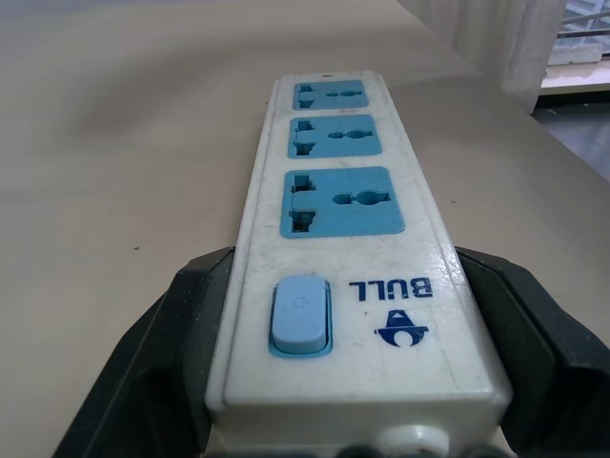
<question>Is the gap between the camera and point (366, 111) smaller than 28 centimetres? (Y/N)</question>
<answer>Y</answer>
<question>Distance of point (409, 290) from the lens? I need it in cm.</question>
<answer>8.0 centimetres</answer>
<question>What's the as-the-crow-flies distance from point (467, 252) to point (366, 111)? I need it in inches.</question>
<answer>3.3 inches</answer>
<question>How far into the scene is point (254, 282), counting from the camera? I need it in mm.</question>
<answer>84 millimetres</answer>
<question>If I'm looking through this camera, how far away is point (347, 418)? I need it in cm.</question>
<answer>6.6 centimetres</answer>
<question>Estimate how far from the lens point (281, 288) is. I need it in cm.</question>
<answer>7.9 centimetres</answer>
